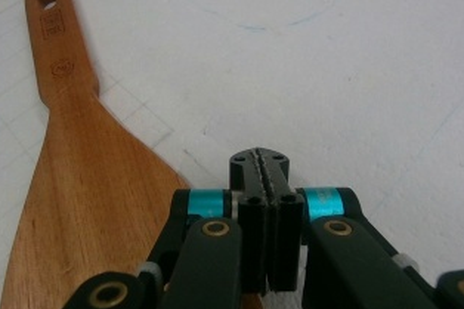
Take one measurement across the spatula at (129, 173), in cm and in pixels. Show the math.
Real size: about 5.6 cm
Opposite edges: (37, 165), (180, 178)
Size in the image = sqrt((180 - 37)^2 + (178 - 165)^2) = 144 px
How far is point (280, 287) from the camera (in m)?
0.076
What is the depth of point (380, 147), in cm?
11.5
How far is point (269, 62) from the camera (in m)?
0.139
